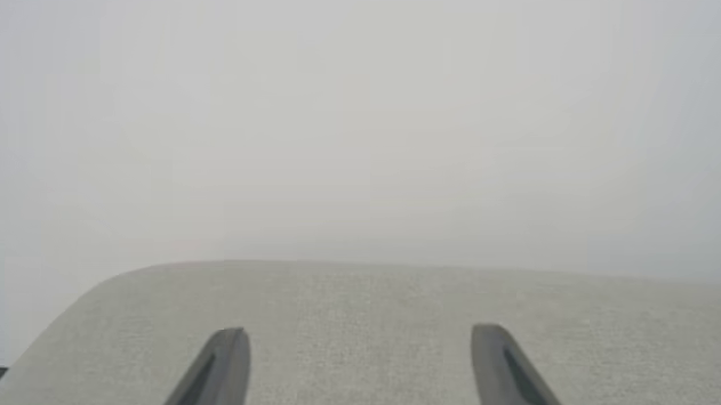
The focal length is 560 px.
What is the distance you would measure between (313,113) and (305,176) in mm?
78

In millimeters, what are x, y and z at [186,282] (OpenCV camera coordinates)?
(-147, 67, 474)

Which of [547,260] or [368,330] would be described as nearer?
[368,330]

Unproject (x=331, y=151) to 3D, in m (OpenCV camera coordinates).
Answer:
(-0.034, -0.060, 0.667)

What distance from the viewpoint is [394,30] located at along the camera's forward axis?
0.601 m

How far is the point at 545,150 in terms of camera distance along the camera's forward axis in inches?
25.60

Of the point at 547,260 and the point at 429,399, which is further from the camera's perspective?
the point at 547,260

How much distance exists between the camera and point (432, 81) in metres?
0.623

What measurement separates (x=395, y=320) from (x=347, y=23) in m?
0.338

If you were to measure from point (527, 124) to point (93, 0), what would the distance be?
486 mm

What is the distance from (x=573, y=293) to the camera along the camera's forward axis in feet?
1.417

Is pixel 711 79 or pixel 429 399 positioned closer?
pixel 429 399

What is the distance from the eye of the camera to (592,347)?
1.203ft

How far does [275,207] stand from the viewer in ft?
2.317

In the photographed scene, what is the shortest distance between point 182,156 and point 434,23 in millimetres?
330

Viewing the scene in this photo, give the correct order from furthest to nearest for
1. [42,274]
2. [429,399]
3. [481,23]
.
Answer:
[42,274] > [481,23] > [429,399]

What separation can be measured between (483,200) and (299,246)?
0.238 meters

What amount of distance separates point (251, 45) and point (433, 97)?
0.666 feet

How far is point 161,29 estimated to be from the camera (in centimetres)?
62.0

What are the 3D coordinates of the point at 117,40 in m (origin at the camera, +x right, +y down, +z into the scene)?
(-0.265, -0.176, 0.630)

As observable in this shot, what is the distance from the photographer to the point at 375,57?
2.017ft

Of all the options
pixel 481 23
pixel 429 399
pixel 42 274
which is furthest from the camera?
pixel 42 274

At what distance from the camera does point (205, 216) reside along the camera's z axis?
721mm
